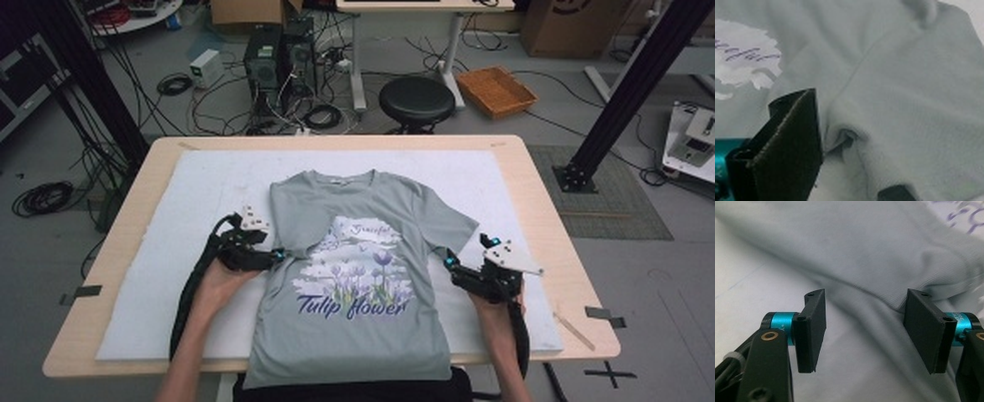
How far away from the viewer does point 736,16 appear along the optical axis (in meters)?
0.278

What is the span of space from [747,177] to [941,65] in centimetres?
18.5

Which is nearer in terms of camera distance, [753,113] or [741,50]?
[753,113]

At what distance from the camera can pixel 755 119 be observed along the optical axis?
0.616ft

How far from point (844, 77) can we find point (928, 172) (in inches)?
3.31

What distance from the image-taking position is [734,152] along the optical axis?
3.08 inches

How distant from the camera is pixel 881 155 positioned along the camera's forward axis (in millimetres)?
150

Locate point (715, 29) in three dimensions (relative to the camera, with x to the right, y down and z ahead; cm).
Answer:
(-9.2, -4.9, 26.4)

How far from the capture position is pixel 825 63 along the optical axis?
8.73 inches

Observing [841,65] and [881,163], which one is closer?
[881,163]

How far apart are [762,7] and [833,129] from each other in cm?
15.0

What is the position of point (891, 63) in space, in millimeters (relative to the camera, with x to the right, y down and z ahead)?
(29, -25, 235)

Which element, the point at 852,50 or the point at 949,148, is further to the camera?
the point at 852,50

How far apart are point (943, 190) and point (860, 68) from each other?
0.103 metres

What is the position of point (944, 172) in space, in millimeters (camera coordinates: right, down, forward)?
(45, 34, 160)

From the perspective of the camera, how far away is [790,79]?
0.211 meters

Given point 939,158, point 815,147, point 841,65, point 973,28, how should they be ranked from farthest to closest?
1. point 973,28
2. point 841,65
3. point 939,158
4. point 815,147

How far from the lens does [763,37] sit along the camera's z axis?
10.05 inches

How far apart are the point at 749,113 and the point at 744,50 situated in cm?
6.8

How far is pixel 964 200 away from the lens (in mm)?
148

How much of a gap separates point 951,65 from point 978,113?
52 millimetres

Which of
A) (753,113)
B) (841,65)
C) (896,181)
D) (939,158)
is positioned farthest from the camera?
(841,65)

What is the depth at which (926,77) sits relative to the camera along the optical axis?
221 mm
